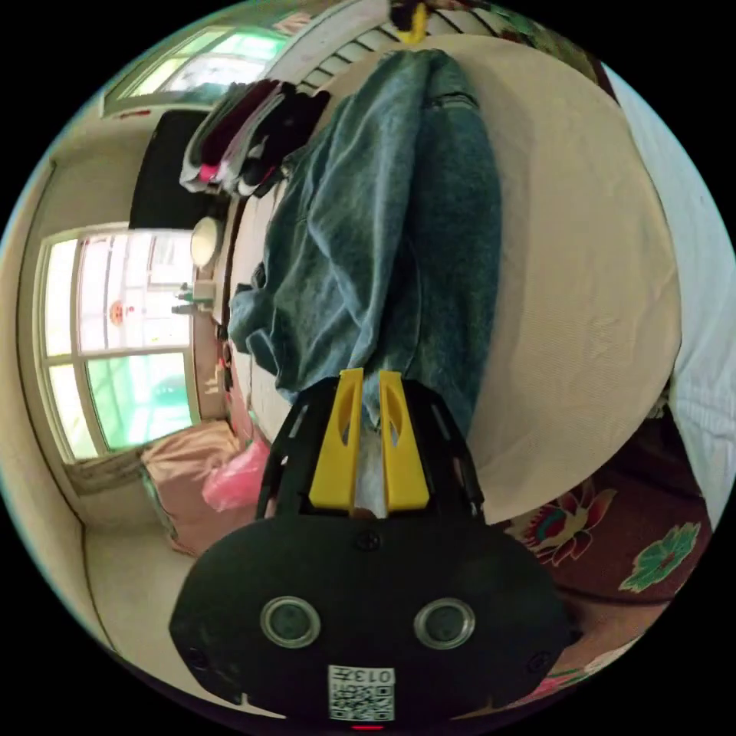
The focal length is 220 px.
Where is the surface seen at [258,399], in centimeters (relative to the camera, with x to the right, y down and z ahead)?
(-33.7, 7.6, 58.5)

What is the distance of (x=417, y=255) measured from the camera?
18.0 cm

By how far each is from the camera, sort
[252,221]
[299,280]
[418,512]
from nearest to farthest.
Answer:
[418,512] < [299,280] < [252,221]

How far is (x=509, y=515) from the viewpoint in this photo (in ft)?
0.52

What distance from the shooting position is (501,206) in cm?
13.5

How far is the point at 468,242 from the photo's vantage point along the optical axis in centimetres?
15.4

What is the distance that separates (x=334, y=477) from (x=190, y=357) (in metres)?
1.96

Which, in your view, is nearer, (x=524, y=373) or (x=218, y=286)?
(x=524, y=373)

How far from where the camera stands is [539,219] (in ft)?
0.38

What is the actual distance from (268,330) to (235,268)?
2.142 feet

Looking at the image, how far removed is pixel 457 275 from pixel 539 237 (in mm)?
81

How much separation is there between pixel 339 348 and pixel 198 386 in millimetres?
1758

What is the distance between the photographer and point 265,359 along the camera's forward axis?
1.278ft

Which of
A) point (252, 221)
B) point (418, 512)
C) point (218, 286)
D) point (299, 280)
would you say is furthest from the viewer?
point (218, 286)

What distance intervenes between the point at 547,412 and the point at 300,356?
0.34 meters

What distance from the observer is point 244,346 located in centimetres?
45.3

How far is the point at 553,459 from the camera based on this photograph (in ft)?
0.44

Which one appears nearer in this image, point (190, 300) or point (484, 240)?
point (484, 240)

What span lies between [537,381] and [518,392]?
1.8 cm

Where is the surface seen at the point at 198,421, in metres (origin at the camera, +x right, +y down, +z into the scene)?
(-1.530, 0.419, 1.494)

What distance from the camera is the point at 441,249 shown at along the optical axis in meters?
0.17

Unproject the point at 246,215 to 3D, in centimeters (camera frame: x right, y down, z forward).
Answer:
(-53.4, -66.7, 67.1)

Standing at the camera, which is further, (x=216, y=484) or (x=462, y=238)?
(x=216, y=484)
